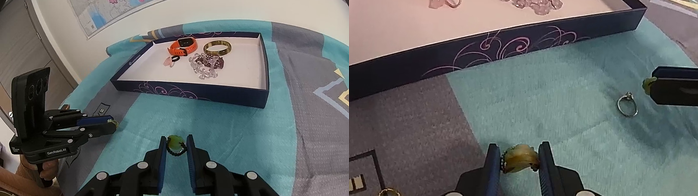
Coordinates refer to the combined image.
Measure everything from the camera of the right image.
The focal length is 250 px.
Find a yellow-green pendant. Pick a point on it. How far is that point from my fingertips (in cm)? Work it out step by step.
Where the fingertips would meet: at (516, 152), depth ≈ 13.1 cm
Yellow-green pendant: at (519, 157), depth ≈ 12.0 cm
Ahead = object depth − fingertip depth = 12.0 − 13.1 = -1.1 cm
Right of the fingertips ≈ 0.2 cm
Down from the fingertips ≈ 0.0 cm
Straight-line distance = √(ahead² + right² + down²) = √((-1.1)² + 0.2² + 0.0²) = 1.1 cm
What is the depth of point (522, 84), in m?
0.182
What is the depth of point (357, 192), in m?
0.112
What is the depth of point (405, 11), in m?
0.213
